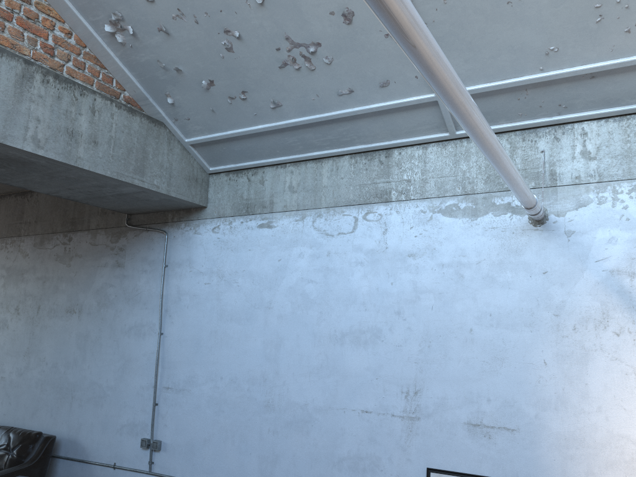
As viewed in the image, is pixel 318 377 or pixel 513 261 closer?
pixel 513 261

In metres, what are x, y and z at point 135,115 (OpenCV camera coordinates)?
(-1.60, -1.08, 4.84)

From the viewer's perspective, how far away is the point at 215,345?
530cm

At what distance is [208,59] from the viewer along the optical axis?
14.4 feet

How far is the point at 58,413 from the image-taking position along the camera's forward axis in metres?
6.21

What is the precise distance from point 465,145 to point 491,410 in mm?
2041

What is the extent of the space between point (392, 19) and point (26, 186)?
14.6 ft

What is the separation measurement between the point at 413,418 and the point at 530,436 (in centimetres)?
85

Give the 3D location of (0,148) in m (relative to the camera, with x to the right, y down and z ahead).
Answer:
(-2.23, -0.64, 3.87)

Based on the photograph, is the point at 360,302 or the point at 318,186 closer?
the point at 360,302

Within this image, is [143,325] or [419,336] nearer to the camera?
[419,336]

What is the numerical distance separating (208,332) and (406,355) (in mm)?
2028

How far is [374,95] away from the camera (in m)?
4.30

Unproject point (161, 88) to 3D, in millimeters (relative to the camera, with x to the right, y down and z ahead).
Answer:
(-1360, -1306, 4795)

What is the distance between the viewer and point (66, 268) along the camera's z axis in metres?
6.54

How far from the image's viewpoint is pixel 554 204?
4.02m

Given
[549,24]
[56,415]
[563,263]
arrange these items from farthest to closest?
1. [56,415]
2. [563,263]
3. [549,24]

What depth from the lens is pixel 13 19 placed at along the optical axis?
4.00 metres

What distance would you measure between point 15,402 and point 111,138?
12.9 feet

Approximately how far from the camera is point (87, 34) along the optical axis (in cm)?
443

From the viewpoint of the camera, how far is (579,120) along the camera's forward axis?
400 centimetres

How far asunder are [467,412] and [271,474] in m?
1.84

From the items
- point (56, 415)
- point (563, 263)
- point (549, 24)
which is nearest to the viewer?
point (549, 24)
